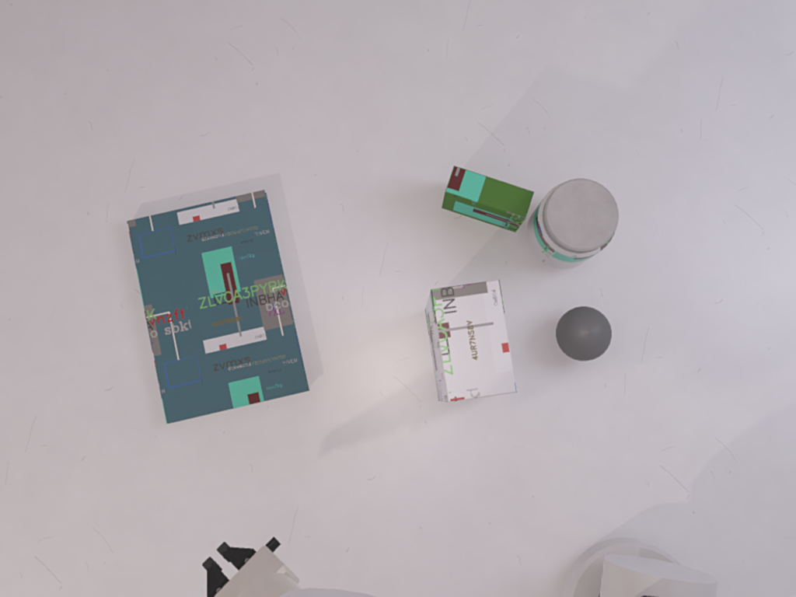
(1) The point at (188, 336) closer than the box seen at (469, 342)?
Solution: No.
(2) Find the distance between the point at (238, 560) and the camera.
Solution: About 71.5 cm.
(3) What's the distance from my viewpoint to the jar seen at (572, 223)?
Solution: About 77.1 cm.
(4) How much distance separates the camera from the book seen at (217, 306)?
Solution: About 84.9 cm.
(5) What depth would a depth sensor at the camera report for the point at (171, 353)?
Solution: About 84.3 cm.
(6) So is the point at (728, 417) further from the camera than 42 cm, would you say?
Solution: Yes.
